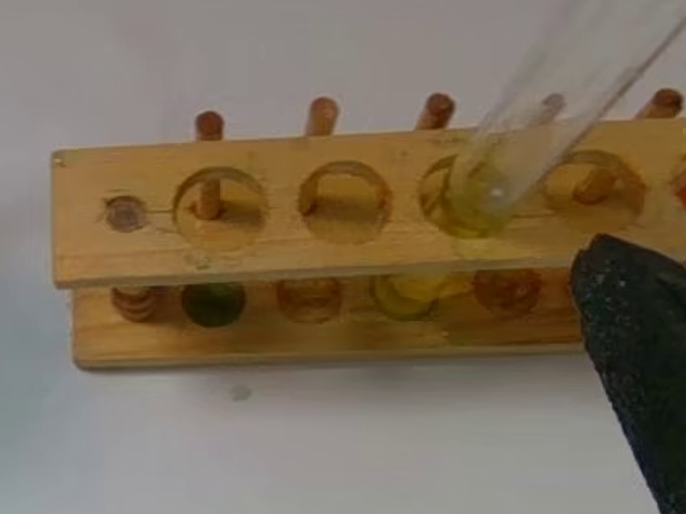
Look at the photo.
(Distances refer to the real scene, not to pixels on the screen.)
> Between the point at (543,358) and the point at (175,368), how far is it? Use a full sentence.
The point at (175,368) and the point at (543,358) are 11.7 centimetres apart.
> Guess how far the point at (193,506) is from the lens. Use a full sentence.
The camera is separated from the point at (193,506) by 31.7 centimetres.
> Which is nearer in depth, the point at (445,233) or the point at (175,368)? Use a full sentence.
Of the point at (175,368) and the point at (445,233), the one nearer the lens is the point at (445,233).
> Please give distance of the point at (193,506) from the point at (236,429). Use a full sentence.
distance from the point at (193,506) to the point at (236,429) is roughly 2.8 centimetres
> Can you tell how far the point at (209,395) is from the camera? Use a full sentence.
The z-distance from the camera to the point at (209,395) is 33.1 centimetres.
